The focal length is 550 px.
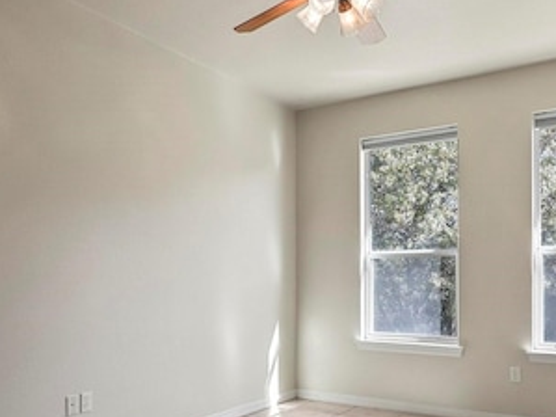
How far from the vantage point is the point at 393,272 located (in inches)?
180

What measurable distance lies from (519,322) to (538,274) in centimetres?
38

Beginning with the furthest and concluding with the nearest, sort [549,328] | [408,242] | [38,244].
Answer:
[408,242], [549,328], [38,244]

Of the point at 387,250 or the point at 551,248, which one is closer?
the point at 551,248

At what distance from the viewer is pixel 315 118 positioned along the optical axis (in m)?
5.07

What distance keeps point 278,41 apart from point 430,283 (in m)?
2.18

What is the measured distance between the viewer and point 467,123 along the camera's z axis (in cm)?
426

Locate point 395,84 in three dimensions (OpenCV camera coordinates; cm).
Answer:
(94, -96, 448)

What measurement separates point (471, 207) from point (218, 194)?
1920 millimetres

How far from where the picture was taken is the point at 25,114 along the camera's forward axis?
10.0 feet

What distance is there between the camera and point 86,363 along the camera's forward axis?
3.17m

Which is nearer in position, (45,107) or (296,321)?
(45,107)

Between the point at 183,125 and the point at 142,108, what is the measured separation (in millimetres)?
356

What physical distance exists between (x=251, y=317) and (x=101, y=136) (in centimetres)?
184

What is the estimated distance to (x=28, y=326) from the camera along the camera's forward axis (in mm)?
2923

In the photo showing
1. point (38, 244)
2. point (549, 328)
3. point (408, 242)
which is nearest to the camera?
point (38, 244)

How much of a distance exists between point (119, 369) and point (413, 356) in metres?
2.28

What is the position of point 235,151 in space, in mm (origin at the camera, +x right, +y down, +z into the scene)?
(-321, -422, 4429)

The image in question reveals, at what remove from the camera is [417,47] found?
375cm

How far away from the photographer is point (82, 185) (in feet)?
10.7

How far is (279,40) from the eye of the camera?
3714 millimetres

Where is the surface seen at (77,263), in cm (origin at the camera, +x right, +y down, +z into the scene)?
(-113, 33, 319)
